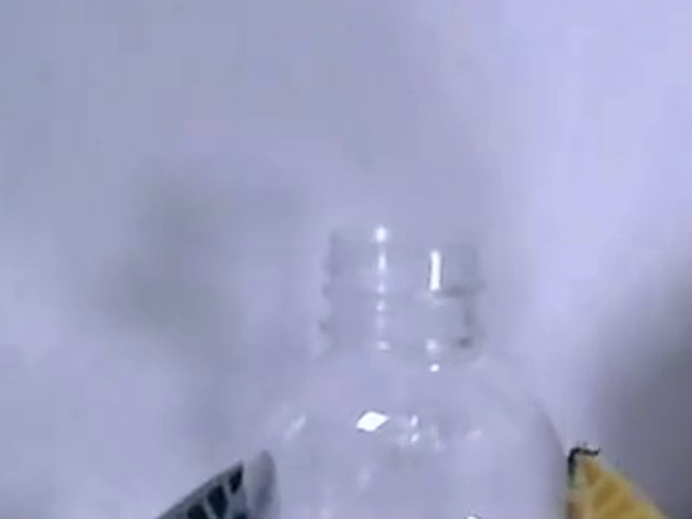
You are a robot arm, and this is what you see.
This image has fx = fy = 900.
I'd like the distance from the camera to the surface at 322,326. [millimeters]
136 millimeters

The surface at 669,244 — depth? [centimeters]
13.7 centimeters

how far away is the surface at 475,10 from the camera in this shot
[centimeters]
13.1 centimeters

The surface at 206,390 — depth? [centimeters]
13.7 centimeters

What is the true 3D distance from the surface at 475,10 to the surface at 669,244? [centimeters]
4.5 centimeters

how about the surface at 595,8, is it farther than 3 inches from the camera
yes

